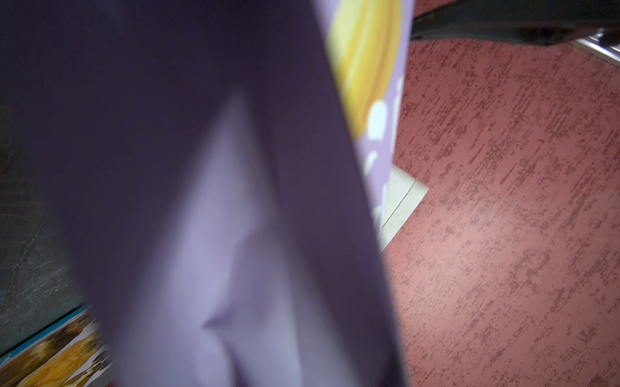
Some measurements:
The estimated depth of the point at [472, 366] from the camera is 563 millimeters.
The camera depth at the point at [425, 349] is 586 millimeters.
Depth-wise, of the point at [397, 260] and the point at [426, 24], the nearer is the point at [426, 24].
Seen from the camera, the point at [65, 311] lies at a depth of 221 millimeters.
From the viewpoint of this photo, the point at [410, 336] is 594 millimeters away.
The distance from the camera to the point at [52, 278] is 189 millimeters.
